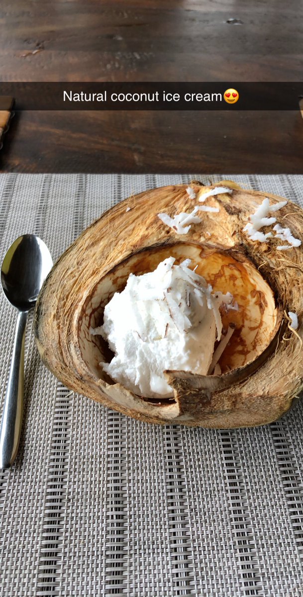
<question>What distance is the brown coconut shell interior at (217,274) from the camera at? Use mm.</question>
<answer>409 mm</answer>
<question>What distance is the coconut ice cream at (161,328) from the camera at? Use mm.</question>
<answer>367 mm</answer>
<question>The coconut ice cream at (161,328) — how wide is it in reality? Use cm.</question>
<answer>5.9 cm</answer>
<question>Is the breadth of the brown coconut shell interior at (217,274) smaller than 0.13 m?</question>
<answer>yes</answer>
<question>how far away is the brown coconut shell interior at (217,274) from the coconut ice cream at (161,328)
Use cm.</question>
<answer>5.9 cm</answer>
